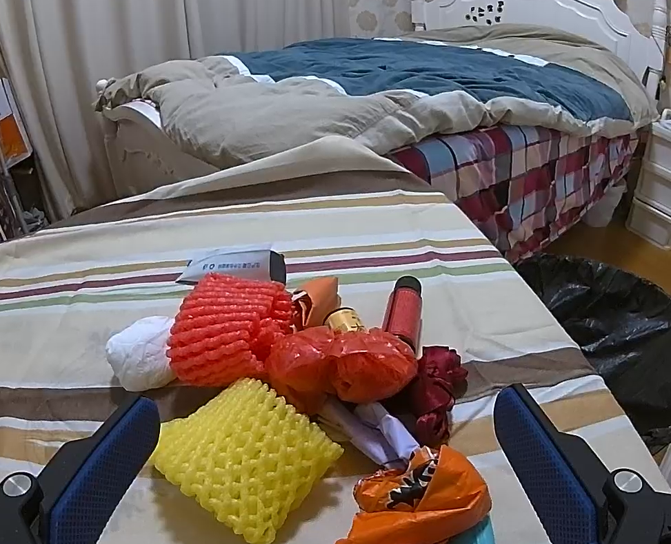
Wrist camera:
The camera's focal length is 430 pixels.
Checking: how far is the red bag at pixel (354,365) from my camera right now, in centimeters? About 19.0 cm
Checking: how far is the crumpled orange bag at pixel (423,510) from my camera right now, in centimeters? About 14.3 cm
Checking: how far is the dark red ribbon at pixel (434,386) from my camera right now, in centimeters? About 20.7 cm
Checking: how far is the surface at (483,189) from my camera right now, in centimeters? About 74.4 cm
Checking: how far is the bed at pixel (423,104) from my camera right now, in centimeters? About 60.0 cm
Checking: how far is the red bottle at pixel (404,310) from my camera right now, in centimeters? About 26.1 cm
